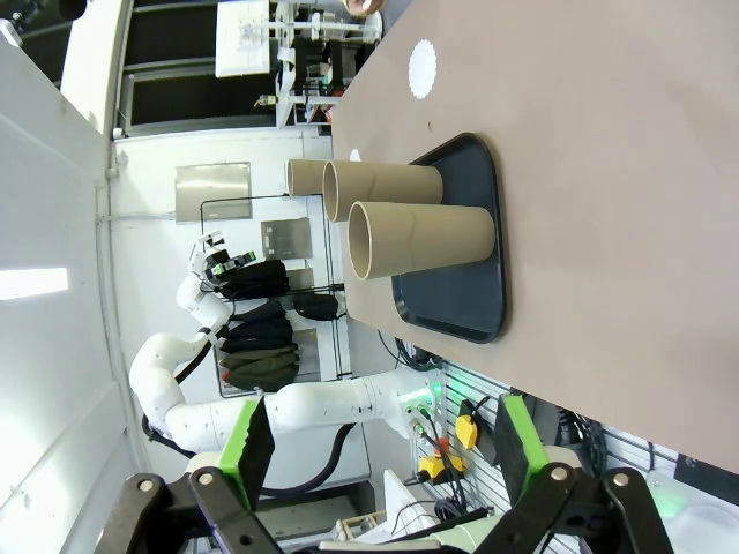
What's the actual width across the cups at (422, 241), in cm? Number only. 7.3
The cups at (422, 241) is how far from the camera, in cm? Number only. 44.1
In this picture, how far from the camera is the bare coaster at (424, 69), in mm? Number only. 588
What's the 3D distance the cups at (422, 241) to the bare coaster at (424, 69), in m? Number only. 0.327
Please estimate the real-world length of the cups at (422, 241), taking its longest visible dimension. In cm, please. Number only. 17.4
